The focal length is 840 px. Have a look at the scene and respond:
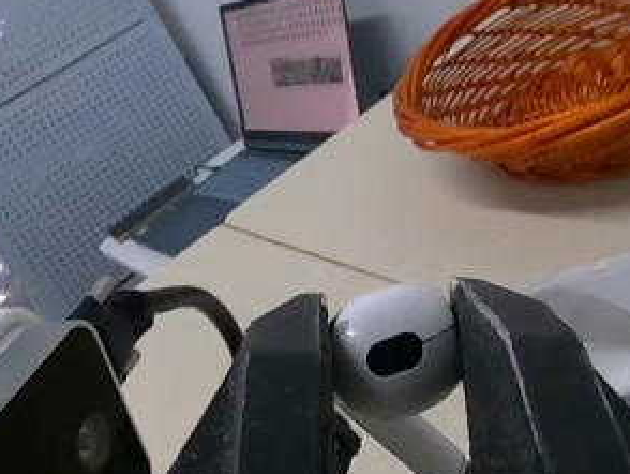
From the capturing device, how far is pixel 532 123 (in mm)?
494

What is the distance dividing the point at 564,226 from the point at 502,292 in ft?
1.35

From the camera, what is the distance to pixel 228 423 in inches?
2.90

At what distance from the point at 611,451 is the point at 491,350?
2.0 cm

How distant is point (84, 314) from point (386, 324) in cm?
9.6

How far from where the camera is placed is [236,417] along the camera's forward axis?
0.241 feet

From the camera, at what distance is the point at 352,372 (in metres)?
0.10

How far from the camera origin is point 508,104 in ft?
2.18

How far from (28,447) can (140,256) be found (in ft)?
3.52

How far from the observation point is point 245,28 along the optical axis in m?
1.24

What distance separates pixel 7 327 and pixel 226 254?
1.732 feet

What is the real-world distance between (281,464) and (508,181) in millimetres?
526

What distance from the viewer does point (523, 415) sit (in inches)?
2.80

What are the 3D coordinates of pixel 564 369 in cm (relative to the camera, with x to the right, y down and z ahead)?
(2.2, 1.2, 7.5)

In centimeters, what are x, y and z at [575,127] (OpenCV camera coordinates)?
(15.0, -6.3, 47.8)

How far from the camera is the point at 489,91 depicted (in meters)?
0.68

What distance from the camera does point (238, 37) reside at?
1.26 meters

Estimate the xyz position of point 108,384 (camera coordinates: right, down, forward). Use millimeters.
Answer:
(-38, 27, 152)
